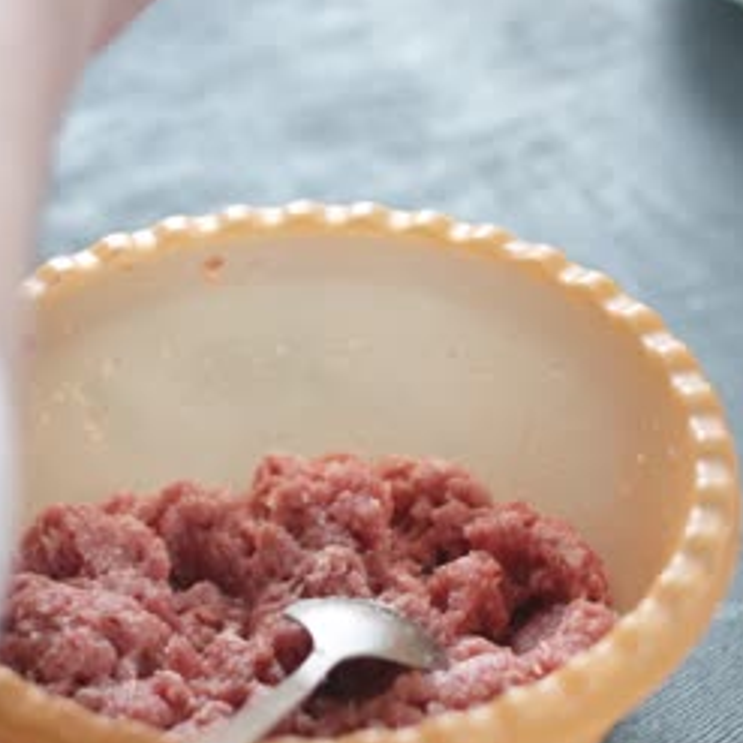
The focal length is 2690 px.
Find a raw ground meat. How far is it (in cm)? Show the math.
Pixel: (287, 545)
Opposite edges: (4, 612), (606, 582)
Span in the image = √((606 − 4)² + (612 − 582)²) = 603 px
Actual span ≈ 16.2 cm
Depth = focal length × actual span ÷ span in the image = 2690 × 16.2 ÷ 603 = 72.3 cm
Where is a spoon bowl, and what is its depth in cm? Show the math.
Pixel: (365, 633)
Opposite edges: (287, 609), (446, 660)
Span in the image = √((446 − 287)² + (660 − 609)²) = 167 px
Actual span ≈ 4.3 cm
Depth = focal length × actual span ÷ span in the image = 2690 × 4.3 ÷ 167 = 69.3 cm
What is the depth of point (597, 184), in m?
1.001
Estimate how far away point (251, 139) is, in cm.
103.4
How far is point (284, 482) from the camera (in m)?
0.744
